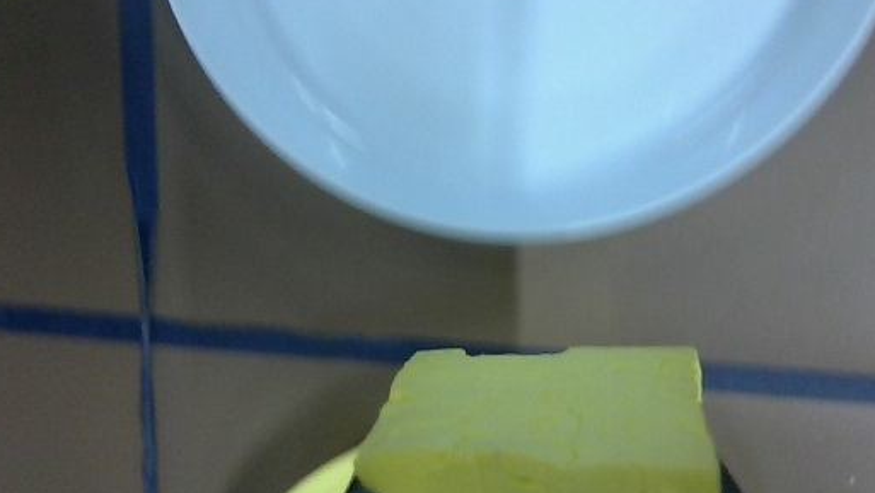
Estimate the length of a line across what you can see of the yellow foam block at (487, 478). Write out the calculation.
True size ~ 5.9 cm
Opposite edges: (360, 478), (718, 478)
Size in the image = 718 - 360 = 358 px
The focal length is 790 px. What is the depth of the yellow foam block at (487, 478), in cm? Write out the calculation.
Depth = focal length * true size / size in the image = 790 * 5.9 / 358 = 13.0 cm
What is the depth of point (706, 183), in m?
0.218
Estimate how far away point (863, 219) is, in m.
0.233
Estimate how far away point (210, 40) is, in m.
0.218
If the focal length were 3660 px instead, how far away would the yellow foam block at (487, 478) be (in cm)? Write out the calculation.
Depth = focal length * true size / size in the image = 3660 * 5.9 / 358 = 60.3 cm
